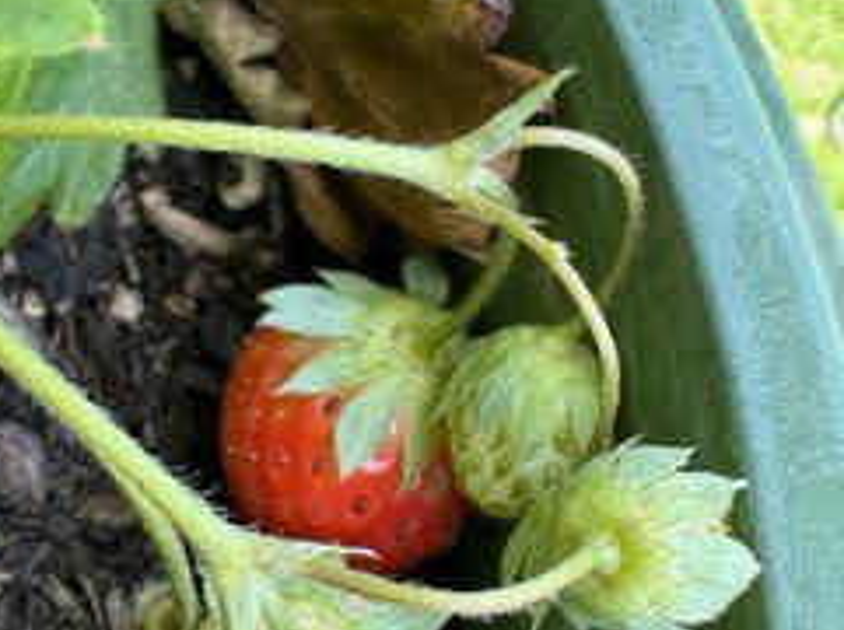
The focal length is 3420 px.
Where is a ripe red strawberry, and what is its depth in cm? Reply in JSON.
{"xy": [344, 425], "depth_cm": 32.7}
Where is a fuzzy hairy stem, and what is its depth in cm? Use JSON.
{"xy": [285, 152], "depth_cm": 28.9}
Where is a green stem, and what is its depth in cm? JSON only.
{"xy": [117, 442], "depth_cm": 28.7}
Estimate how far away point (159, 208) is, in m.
0.38
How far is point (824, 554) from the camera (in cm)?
27.9
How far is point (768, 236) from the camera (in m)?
0.30
